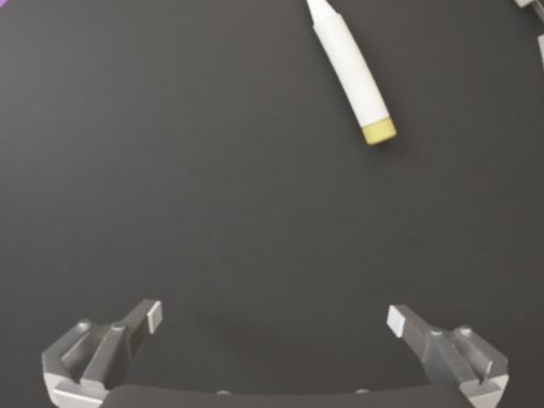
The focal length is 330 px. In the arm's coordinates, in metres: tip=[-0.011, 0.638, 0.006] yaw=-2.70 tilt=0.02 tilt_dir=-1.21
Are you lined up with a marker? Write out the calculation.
Marker: at (350, 68)
Where the gripper would land: (275, 300)
Gap right in the picture ≈ 0.031 m
Gap up in the picture ≈ 0.114 m
Picture right, in the arm's axes = (cos(yaw), sin(yaw)) = (cos(-2.70), sin(-2.70)) = (-0.904, -0.427)
Picture up, in the arm's axes = (-sin(yaw), cos(yaw)) = (0.427, -0.904)
Move = gap right · picture right + gap up · picture up = 0.031 · (-0.904, -0.427) + 0.114 · (0.427, -0.904) = (0.021, -0.116) m
New position = tip + move = (-0.011, 0.638) + (0.021, -0.116) = (0.010, 0.522) m
Distance to move = √(0.021² + (-0.116)²) = 0.118 m
Lined up (within 0.02 m)? 0.118 ≥ 0.02, so no
